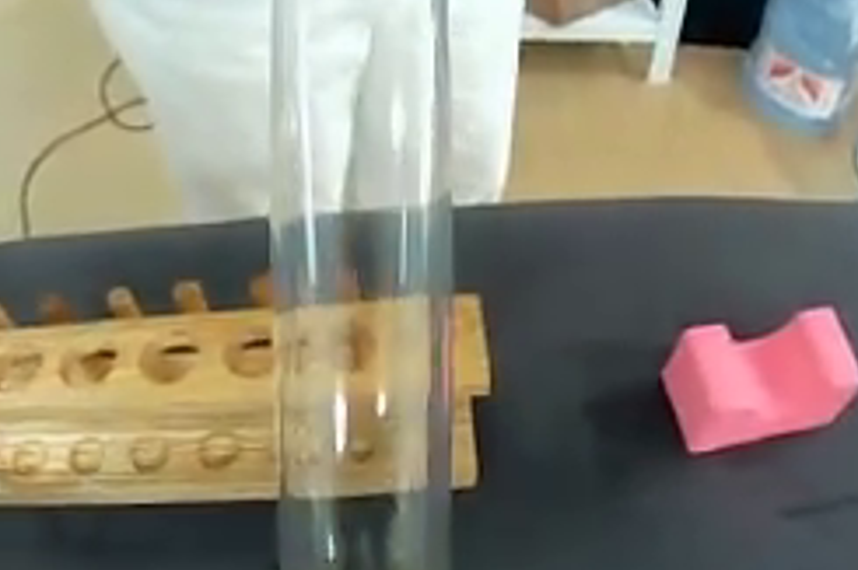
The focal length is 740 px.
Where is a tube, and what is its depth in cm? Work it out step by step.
Position in the image: (358, 12)
Opposite edges: (281, 463), (450, 463)
Size in the image = 450 − 281 = 169 px
Physical size ≈ 2.3 cm
Depth = focal length × physical size ÷ size in the image = 740 × 2.3 ÷ 169 = 10.1 cm
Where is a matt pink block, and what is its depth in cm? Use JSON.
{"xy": [779, 386], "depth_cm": 29.5}
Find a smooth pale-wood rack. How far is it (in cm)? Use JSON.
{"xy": [127, 410], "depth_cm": 23.4}
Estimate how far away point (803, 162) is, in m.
1.45
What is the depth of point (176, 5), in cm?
46.7
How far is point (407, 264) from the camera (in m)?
0.10
